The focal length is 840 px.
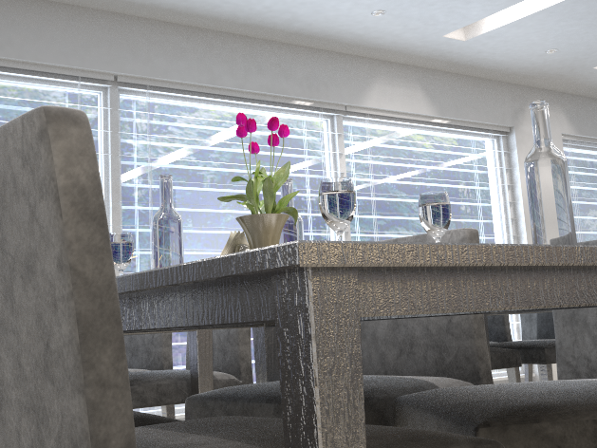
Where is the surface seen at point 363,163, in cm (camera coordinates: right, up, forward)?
(48, 45, 621)

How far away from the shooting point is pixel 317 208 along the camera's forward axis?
589cm

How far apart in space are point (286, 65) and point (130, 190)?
56.3 inches

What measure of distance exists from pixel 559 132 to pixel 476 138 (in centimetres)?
90

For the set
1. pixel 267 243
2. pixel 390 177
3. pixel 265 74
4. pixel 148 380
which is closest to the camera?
pixel 267 243

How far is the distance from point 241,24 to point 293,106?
0.75 m

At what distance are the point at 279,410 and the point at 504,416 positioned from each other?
561 mm

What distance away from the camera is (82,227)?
66 cm

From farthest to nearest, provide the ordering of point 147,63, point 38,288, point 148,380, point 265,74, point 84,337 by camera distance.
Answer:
point 265,74
point 147,63
point 148,380
point 38,288
point 84,337

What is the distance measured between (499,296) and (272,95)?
194 inches

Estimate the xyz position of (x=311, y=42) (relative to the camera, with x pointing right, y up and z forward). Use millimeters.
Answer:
(92, 1256, 5734)

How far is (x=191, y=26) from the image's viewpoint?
5277 millimetres

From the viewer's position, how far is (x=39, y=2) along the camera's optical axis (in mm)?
4693

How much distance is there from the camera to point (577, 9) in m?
5.44

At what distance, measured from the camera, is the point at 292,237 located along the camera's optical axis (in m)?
1.47

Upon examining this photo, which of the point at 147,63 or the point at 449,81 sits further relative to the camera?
the point at 449,81

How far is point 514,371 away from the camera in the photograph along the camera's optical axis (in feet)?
10.4

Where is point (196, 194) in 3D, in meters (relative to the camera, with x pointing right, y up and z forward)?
(-0.65, 0.19, 5.34)

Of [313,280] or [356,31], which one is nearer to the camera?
[313,280]

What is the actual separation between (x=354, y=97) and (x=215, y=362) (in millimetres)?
3730

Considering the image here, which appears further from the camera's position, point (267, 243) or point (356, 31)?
point (356, 31)

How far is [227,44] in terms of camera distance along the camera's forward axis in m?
5.42

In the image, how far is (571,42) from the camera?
20.0ft
